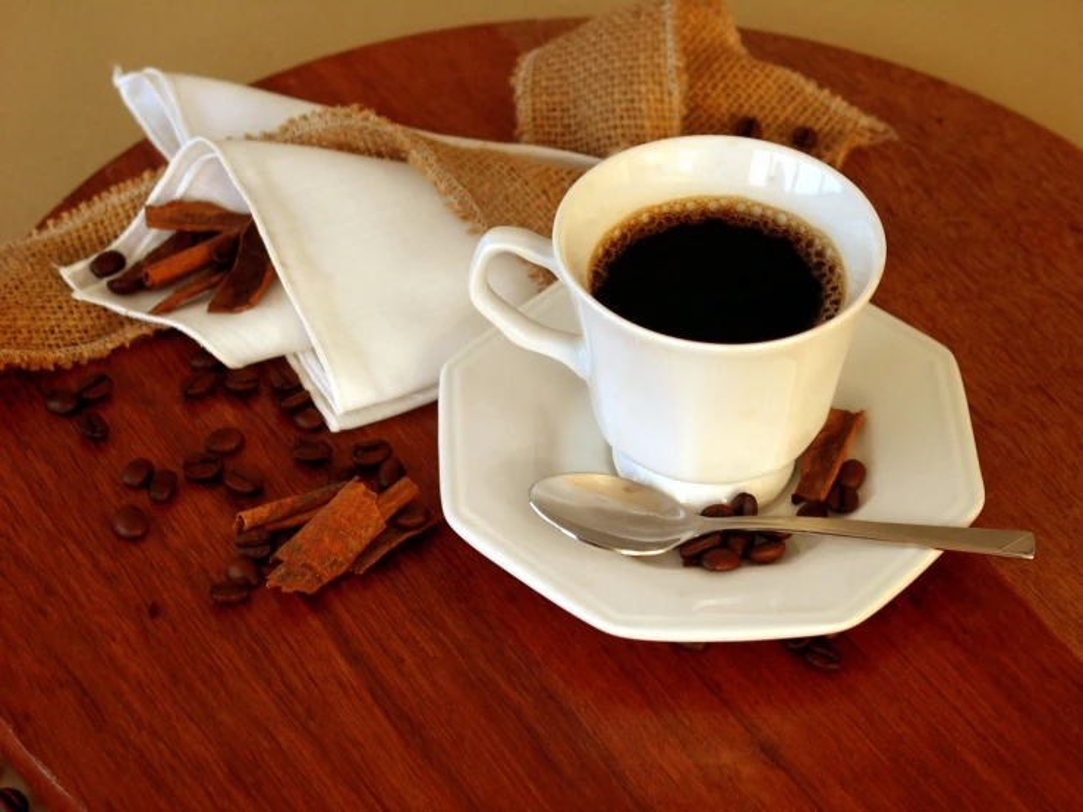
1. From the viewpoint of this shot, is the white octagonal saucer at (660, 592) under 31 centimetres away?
no
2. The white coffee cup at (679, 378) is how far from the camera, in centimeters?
45.9 centimetres
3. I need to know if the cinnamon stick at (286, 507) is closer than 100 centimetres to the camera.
yes
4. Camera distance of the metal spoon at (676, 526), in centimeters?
49.2 centimetres
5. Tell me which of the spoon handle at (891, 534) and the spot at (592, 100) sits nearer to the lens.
the spoon handle at (891, 534)
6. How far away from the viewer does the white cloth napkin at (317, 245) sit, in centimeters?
57.6 centimetres
